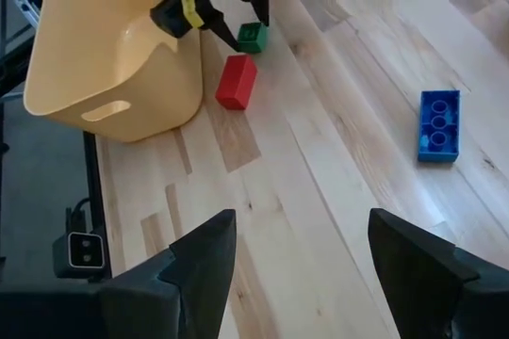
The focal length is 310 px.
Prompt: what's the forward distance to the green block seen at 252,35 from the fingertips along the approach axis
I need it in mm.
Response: 332 mm

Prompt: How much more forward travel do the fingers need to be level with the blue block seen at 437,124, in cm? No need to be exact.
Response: 18 cm

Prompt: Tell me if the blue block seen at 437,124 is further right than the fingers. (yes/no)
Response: Yes

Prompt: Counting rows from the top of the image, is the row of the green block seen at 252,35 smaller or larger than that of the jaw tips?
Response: Smaller

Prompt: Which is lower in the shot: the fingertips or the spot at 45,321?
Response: The spot at 45,321

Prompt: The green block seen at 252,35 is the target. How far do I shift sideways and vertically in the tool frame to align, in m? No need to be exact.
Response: Left by 0.04 m and up by 0.08 m

